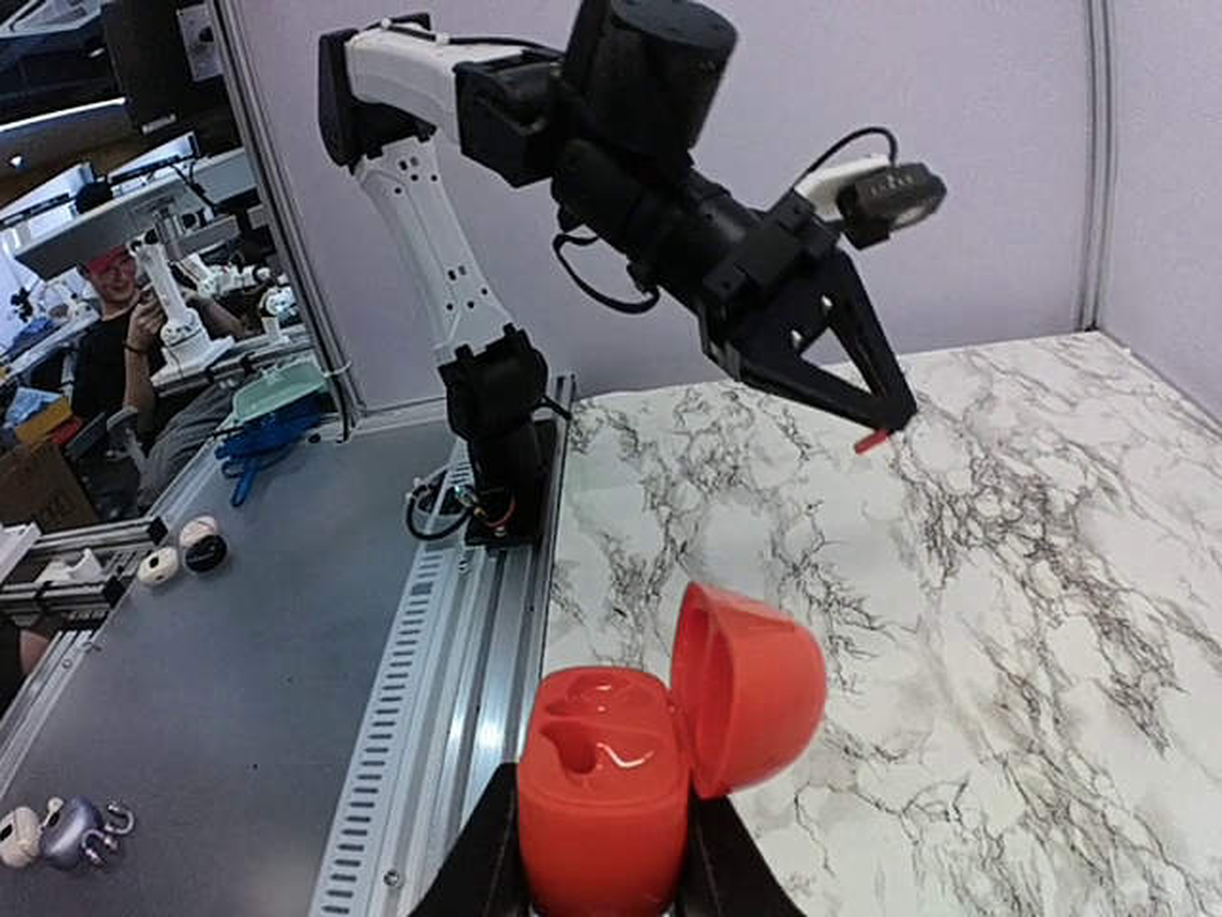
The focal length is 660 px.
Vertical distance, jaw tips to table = 0.253 meters.
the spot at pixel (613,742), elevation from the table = 0.275 meters.
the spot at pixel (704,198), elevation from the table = 0.285 meters.
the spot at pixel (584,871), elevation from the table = 0.272 meters.
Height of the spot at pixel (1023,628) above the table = 0.000 meters.
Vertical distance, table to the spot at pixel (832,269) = 0.253 meters.
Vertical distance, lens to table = 0.345 meters.
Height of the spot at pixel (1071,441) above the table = 0.000 meters.
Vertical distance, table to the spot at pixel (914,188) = 0.280 meters.
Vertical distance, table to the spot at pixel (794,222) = 0.278 meters.
